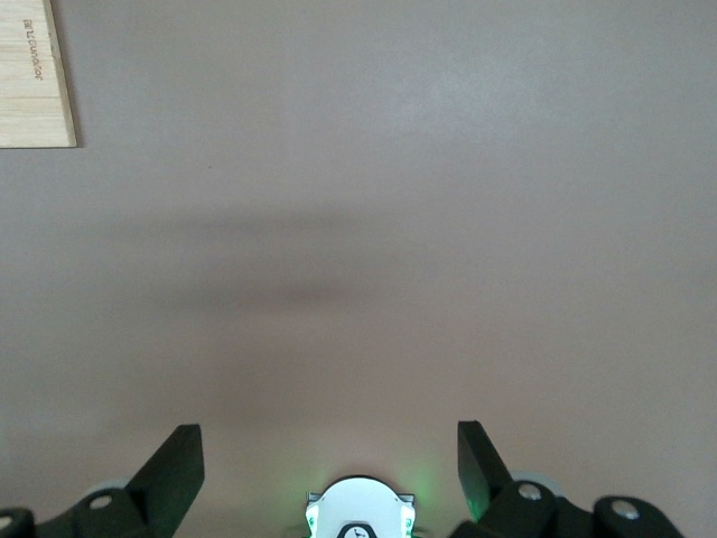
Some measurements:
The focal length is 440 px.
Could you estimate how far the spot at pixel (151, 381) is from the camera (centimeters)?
69.9 centimeters

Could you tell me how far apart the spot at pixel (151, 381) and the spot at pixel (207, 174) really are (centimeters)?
35.2 centimeters

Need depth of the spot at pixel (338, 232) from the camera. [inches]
24.4 inches

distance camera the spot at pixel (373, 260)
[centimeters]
63.0 centimeters

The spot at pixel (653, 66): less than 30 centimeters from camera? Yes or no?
no

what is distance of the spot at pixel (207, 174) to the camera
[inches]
23.8 inches

